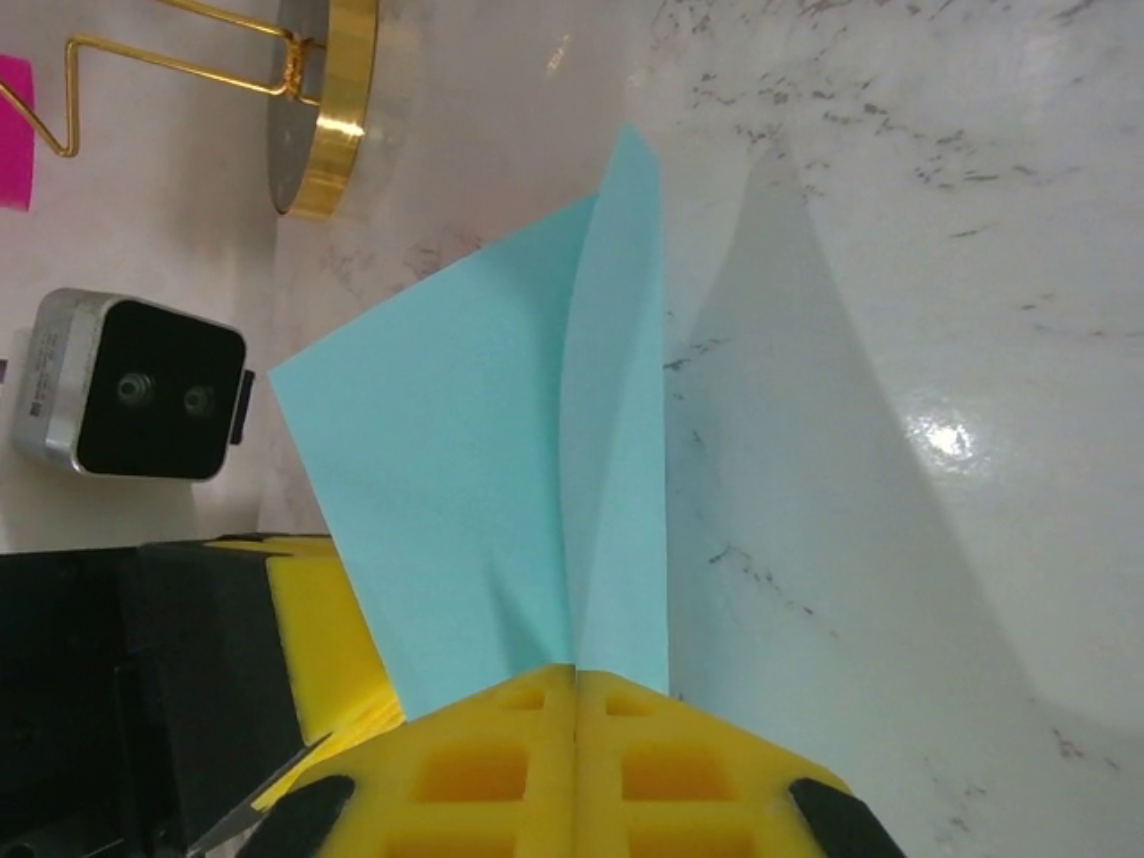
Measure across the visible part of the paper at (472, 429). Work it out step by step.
True size ≈ 6.1 cm
Endpoints: (300, 449), (662, 408)
Size in pixels = √((662 - 300)² + (449 - 408)²) = 364 px
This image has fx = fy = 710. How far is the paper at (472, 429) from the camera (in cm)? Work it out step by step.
Depth = focal length × true size / size in pixels = 710 × 6.1 / 364 = 11.9 cm
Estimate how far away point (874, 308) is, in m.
0.105
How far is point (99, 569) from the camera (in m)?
0.151
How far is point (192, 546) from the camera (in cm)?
14.2
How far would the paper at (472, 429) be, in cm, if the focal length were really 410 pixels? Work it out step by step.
Depth = focal length × true size / size in pixels = 410 × 6.1 / 364 = 6.9 cm
